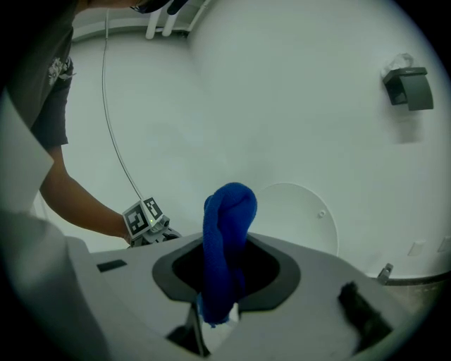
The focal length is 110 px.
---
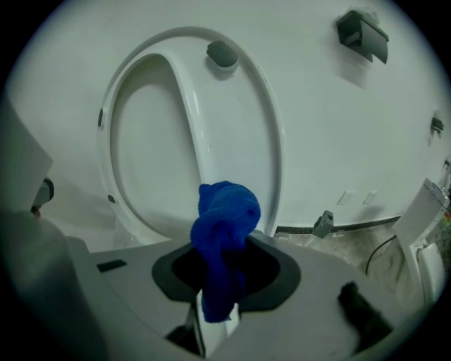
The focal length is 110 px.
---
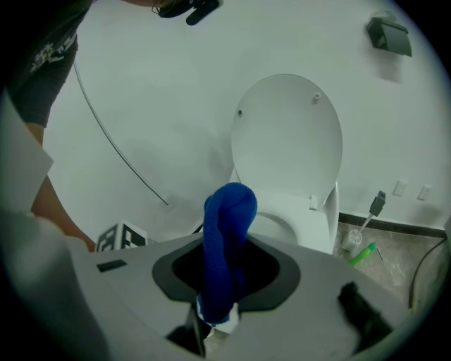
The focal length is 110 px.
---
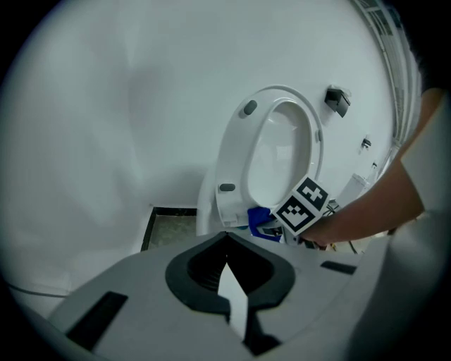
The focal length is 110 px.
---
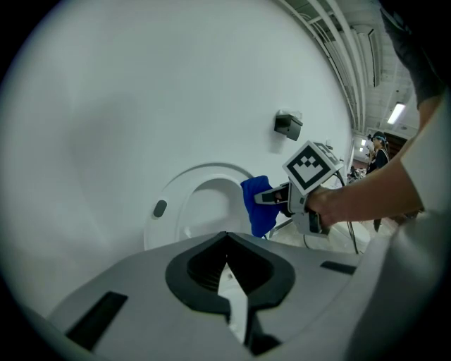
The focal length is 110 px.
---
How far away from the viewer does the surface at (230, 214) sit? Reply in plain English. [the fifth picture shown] I'd say 29 cm.
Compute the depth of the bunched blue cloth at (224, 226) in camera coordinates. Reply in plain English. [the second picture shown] Approximately 8 cm.
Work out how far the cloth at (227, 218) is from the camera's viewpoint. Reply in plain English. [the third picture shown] Somewhere near 8 cm.
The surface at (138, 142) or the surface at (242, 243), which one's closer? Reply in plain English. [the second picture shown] It looks like the surface at (242, 243) is nearer.
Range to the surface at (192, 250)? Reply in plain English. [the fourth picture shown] That's 7 cm.
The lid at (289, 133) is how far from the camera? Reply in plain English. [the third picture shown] Estimated at 28 cm.
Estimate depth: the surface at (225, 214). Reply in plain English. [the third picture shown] The surface at (225, 214) sits about 8 cm away.
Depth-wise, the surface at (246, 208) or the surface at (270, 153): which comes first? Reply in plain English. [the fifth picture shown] The surface at (246, 208) is nearer.
